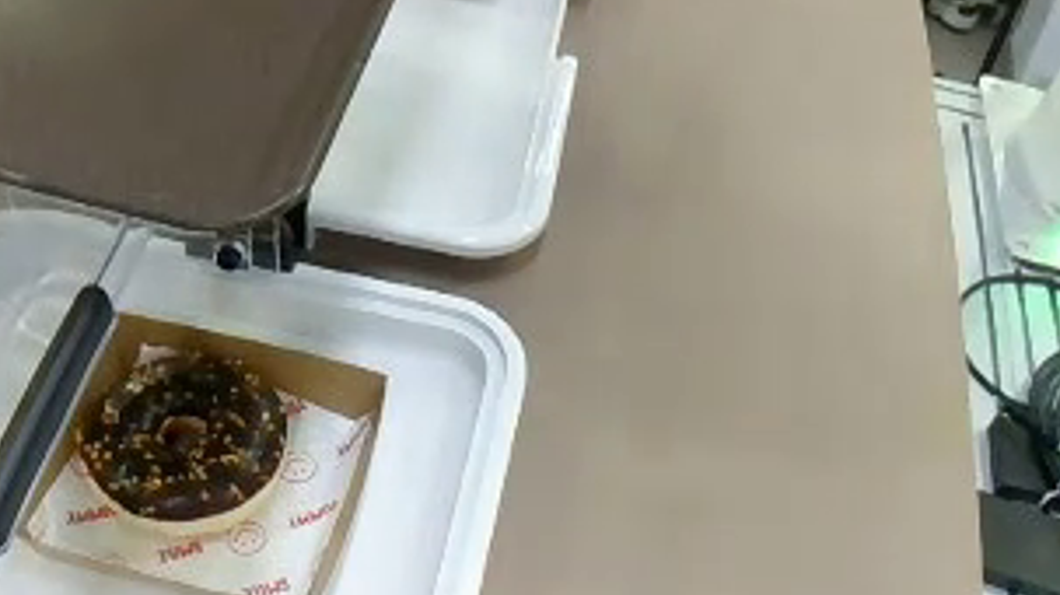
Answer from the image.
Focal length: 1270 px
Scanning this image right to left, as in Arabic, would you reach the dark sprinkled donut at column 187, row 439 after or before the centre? after
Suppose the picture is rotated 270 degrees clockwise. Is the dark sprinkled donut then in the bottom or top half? bottom
